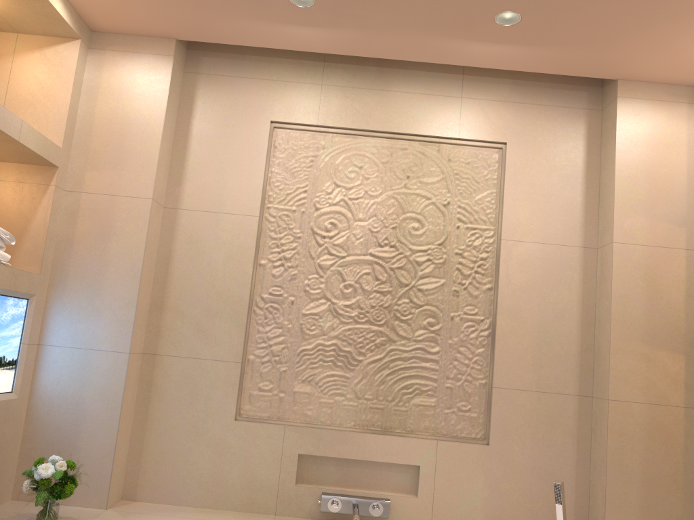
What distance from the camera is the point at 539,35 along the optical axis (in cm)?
231

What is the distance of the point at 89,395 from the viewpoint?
238 cm

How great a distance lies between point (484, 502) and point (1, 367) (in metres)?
1.95

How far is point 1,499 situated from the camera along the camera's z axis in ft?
7.41

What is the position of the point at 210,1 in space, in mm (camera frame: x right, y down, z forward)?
(-522, -991, 2298)

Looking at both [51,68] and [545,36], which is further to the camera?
[51,68]

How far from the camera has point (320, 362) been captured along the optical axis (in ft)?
8.47

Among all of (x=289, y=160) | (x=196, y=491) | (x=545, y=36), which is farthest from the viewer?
(x=289, y=160)

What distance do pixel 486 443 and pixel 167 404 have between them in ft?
4.44

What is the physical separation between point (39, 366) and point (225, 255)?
857 millimetres

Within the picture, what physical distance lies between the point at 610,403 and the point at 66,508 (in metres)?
2.15

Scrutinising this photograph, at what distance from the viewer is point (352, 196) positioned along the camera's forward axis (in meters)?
2.69

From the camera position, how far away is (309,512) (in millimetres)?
2464

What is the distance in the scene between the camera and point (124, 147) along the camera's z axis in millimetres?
2540

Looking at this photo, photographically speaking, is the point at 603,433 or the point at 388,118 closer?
the point at 603,433

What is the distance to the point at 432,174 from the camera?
2.71 meters

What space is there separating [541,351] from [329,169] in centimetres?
122

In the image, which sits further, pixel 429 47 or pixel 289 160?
pixel 289 160

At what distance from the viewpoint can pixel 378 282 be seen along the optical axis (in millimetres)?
2636

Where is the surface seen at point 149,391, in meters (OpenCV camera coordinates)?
(-0.83, 0.56, 2.53)

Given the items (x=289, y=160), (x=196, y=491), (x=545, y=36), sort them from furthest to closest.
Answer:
(x=289, y=160), (x=196, y=491), (x=545, y=36)

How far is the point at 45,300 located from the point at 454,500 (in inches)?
73.2

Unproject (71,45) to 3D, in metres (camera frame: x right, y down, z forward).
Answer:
(-1.16, -0.90, 2.53)
